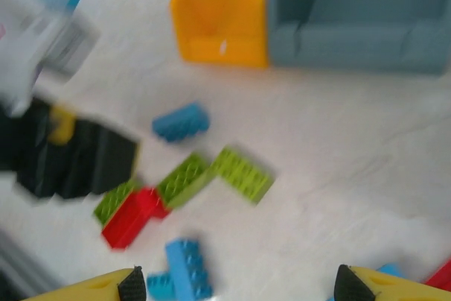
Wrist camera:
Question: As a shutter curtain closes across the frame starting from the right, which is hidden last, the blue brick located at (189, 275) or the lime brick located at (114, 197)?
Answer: the lime brick

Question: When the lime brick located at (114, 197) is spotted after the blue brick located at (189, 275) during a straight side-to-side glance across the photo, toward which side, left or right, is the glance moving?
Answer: left

